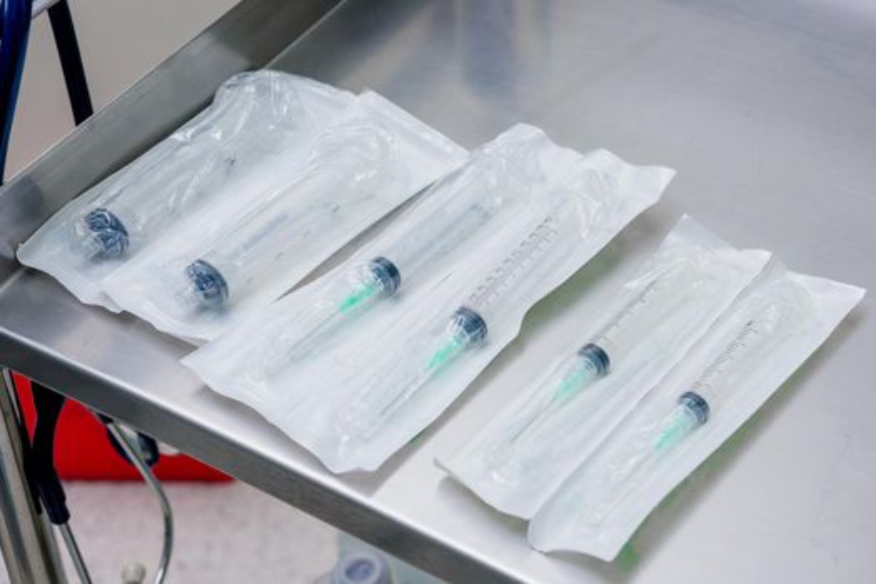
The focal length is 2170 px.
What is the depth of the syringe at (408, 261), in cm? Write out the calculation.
Edges: (263, 377), (521, 155)
Physical size ≈ 14.4 cm
Size in the image = √((521 - 263)² + (377 - 155)²) = 340 px
Depth = focal length × physical size / size in the image = 2170 × 14.4 / 340 = 91.9 cm
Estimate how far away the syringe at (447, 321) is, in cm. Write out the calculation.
Edges: (333, 436), (579, 201)
Physical size ≈ 13.9 cm
Size in the image = √((579 - 333)² + (436 - 201)²) = 340 px
Depth = focal length × physical size / size in the image = 2170 × 13.9 / 340 = 88.7 cm
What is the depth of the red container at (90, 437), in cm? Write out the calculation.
Edges: (13, 375), (232, 480)
Physical size ≈ 16.8 cm
Size in the image = √((232 - 13)² + (480 - 375)²) = 243 px
Depth = focal length × physical size / size in the image = 2170 × 16.8 / 243 = 150.0 cm
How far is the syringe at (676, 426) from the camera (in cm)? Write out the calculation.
Edges: (781, 301), (583, 519)
Physical size ≈ 11.6 cm
Size in the image = √((781 - 583)² + (519 - 301)²) = 294 px
Depth = focal length × physical size / size in the image = 2170 × 11.6 / 294 = 85.6 cm
